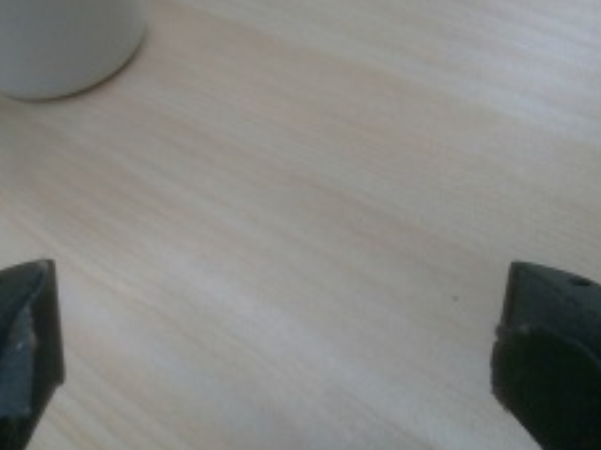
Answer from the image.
what depth is the cup near [35, 3] at
Give it in cm. A rough figure will do.
18 centimetres
what depth is the spot at [451, 406] at
Give it in cm. A rough figure will do.
14 centimetres
what depth is the spot at [504, 165] at
Give it in cm. A rough figure will do.
18 centimetres
what depth is the spot at [507, 432] at
Give it in cm. A rough figure will do.
14 centimetres
what depth is the spot at [274, 54] at
Give it in cm. A rough figure will do.
22 centimetres
